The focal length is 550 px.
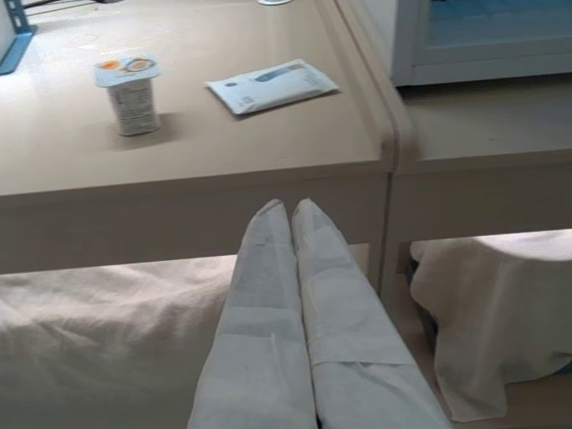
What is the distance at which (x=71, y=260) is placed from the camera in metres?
0.539

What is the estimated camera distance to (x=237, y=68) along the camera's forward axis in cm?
67.9

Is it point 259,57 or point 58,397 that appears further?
point 58,397

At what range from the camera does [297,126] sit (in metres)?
0.555

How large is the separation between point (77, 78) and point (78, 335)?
0.371 meters

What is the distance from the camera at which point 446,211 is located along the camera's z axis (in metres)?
0.552

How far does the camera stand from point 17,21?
0.823 metres

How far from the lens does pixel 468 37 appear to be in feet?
1.891

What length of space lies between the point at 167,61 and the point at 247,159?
0.916 feet

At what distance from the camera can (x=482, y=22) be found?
0.597 meters

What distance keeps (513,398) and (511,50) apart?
0.550 meters

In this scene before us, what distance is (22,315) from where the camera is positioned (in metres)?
0.799

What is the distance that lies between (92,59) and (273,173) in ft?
1.287

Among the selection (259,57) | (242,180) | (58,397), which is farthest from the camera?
(58,397)

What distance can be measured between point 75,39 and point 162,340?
1.545ft

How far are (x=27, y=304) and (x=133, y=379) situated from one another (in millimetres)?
204

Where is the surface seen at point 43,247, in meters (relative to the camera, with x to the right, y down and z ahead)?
(-0.243, 0.033, 0.526)

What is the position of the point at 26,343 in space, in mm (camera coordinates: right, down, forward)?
(-395, 195, 786)

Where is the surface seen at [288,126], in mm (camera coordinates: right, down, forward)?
(1, -87, 556)

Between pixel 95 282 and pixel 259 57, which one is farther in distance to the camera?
pixel 95 282

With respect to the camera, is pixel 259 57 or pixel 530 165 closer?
pixel 530 165

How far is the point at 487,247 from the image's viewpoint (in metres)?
0.781

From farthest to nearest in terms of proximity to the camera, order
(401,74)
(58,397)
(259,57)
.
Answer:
(58,397) → (259,57) → (401,74)
